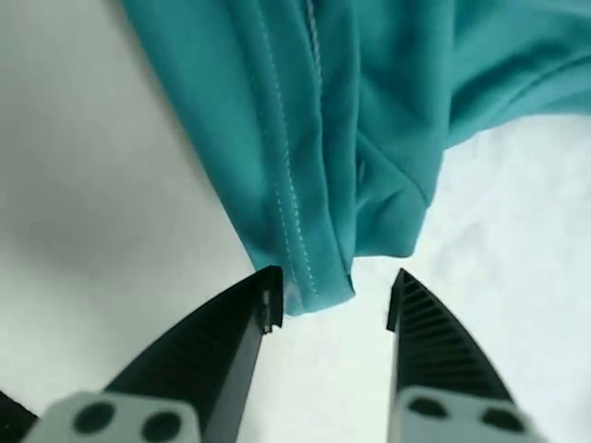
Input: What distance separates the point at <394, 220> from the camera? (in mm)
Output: 126mm
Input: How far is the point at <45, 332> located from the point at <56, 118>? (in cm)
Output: 8.5cm
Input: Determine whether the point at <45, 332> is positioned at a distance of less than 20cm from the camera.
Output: yes
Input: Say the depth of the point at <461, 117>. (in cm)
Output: 11.3cm
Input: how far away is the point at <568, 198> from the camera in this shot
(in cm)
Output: 12.5cm
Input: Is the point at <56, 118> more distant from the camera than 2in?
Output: yes
